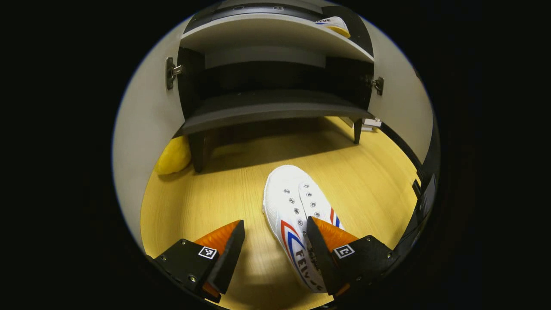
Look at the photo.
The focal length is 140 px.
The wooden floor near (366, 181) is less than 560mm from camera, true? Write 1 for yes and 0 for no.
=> 1
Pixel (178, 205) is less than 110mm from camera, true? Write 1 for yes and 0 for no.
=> 0
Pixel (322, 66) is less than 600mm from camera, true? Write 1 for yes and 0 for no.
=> 1
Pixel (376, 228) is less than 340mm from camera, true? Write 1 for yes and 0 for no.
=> 1
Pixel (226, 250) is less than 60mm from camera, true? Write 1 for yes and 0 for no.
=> 0
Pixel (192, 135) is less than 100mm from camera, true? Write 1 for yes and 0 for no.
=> 0
